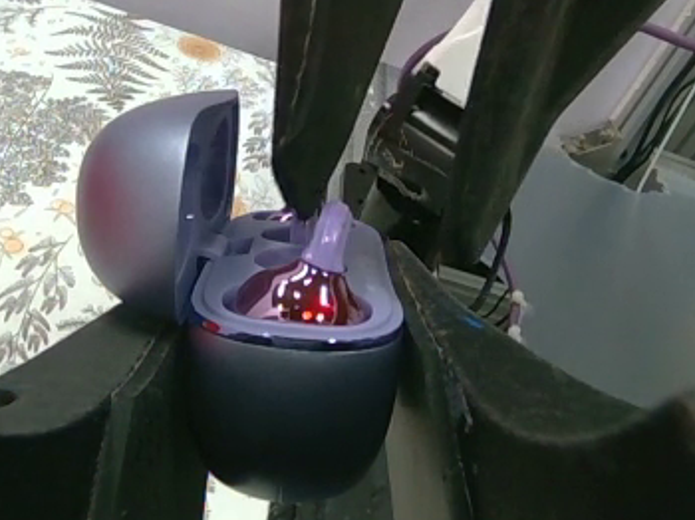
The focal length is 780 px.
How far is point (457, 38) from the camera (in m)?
0.450
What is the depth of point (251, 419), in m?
0.090
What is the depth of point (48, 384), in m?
0.079
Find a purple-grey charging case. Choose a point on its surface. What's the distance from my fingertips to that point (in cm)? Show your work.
Where the fingertips would meet: pixel (298, 254), depth ≈ 14.9 cm
Purple-grey charging case: pixel (288, 395), depth ≈ 8.8 cm
Forward = object depth - fingertip depth = 8.8 - 14.9 = -6.1 cm
Right of the fingertips ≈ -0.1 cm
Down from the fingertips ≈ 0.9 cm
Straight-line distance = √(forward² + right² + down²) = √((-6.1)² + (-0.1)² + 0.9²) = 6.2 cm
